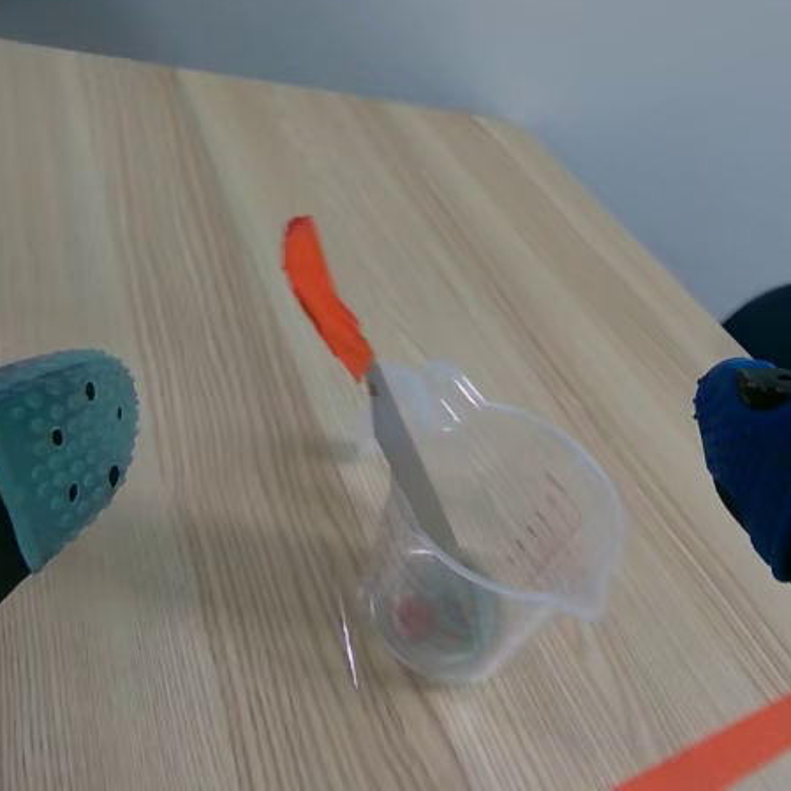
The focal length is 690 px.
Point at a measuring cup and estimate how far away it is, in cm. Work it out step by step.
Position in the image: (532, 510)
Edges: (479, 679), (507, 408)
Size in the image = √((507 − 479)² + (679 − 408)²) = 272 px
Real size ≈ 11.3 cm
Distance from the camera = focal length × real size / size in the image = 690 × 11.3 / 272 = 28.7 cm
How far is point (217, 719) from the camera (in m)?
0.247
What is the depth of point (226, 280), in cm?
43.2
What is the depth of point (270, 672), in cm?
26.6
